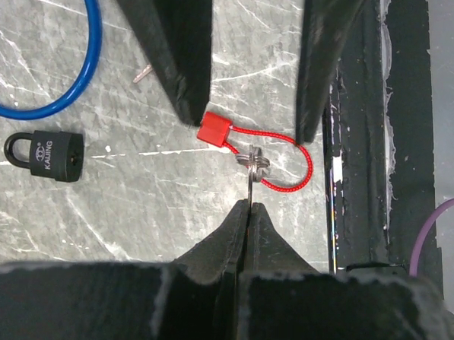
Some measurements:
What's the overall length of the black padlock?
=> It comes to about 9.3 cm.
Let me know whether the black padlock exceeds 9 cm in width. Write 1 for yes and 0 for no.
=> 0
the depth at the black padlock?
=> It's 36.4 cm away.
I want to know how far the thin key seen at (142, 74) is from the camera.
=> 38.1 cm or so.
